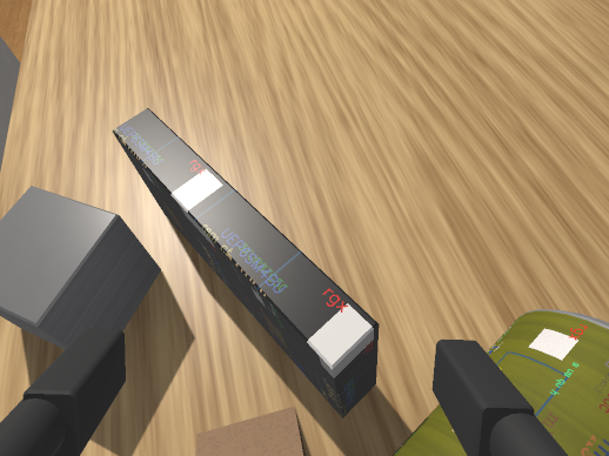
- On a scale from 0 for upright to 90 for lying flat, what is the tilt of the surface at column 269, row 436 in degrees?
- ~62°
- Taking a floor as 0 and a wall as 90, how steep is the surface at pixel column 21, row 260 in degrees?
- ~0°
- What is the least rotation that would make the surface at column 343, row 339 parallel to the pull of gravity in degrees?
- ~90°
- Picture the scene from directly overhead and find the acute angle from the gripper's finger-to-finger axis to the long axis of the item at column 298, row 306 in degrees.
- ~48°
